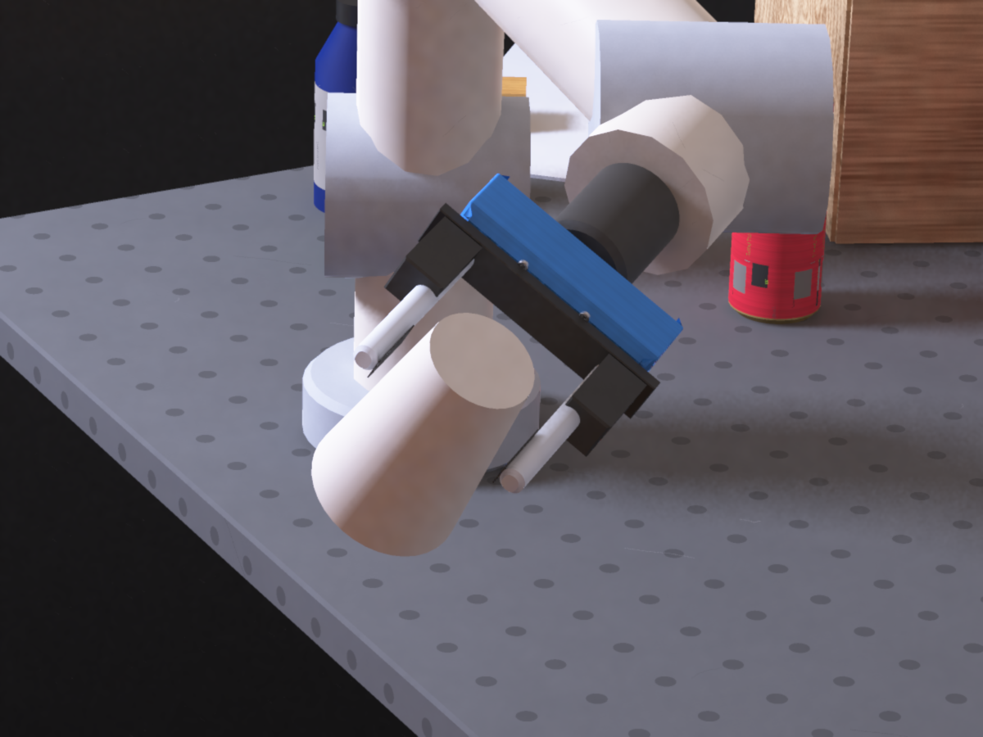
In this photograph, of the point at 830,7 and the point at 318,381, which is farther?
the point at 830,7

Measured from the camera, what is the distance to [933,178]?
2.32m

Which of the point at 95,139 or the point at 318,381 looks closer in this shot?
the point at 318,381

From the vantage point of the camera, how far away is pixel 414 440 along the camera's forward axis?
5.131 feet

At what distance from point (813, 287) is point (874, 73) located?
0.503 feet

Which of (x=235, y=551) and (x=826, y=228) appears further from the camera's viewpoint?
(x=826, y=228)

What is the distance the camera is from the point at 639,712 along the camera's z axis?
1796mm

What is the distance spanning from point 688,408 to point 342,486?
1.785 feet

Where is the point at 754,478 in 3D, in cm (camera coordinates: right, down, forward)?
(13.8, 5.8, 203.2)

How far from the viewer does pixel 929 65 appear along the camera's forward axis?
2294 mm

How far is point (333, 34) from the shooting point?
2330mm

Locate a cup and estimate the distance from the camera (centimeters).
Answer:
[423, 436], 156.1 centimeters

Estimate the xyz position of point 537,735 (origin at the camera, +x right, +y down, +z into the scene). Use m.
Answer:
(0.021, 0.168, 1.773)

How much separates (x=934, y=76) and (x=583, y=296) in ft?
2.29

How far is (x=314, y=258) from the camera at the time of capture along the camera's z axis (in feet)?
7.53

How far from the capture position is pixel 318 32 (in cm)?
280.4

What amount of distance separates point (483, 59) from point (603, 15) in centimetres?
17.5

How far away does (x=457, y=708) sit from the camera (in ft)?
5.89
